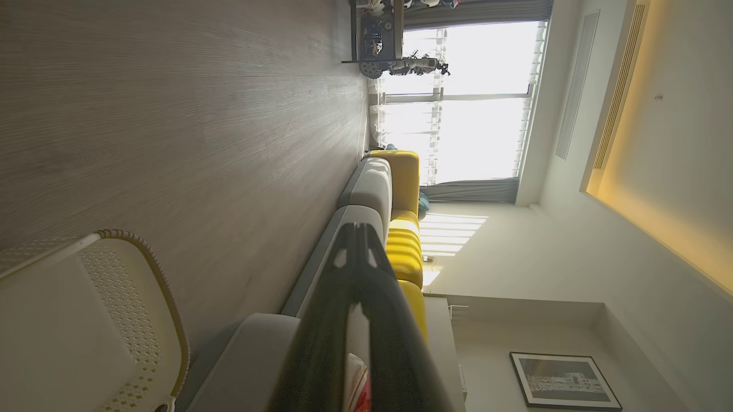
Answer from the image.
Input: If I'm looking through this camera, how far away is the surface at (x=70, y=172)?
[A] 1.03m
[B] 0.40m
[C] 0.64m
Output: [B]
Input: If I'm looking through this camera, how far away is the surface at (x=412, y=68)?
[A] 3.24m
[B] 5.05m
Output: [A]
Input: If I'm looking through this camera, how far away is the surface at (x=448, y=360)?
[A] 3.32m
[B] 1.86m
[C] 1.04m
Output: [B]
